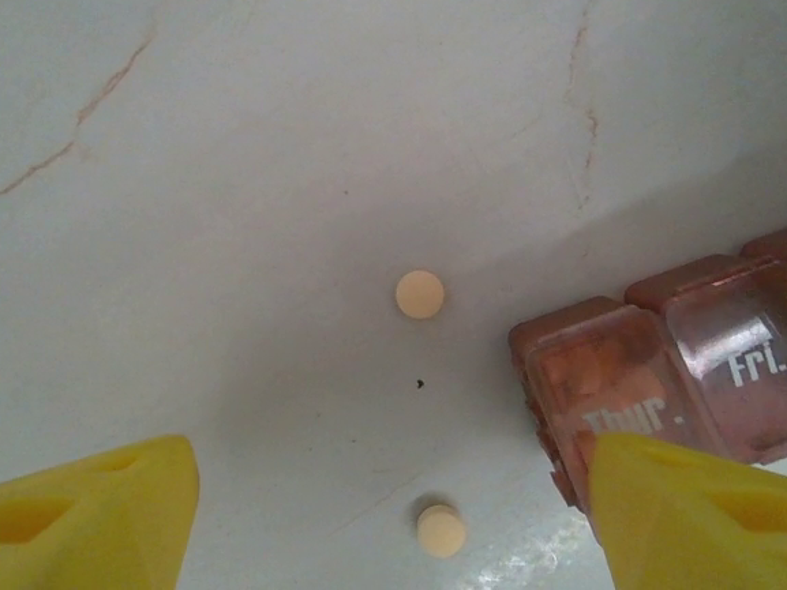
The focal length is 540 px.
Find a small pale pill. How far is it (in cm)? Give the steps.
Location: (420, 289)
Opposite edges: (420, 270), (420, 318)
Size in the image = 318 - 270 = 48 px
Physical size: about 1.1 cm
Depth = focal length * physical size / size in the image = 540 * 1.1 / 48 = 12.4 cm
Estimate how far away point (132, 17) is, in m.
0.127
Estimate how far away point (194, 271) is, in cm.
12.8
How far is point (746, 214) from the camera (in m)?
0.126
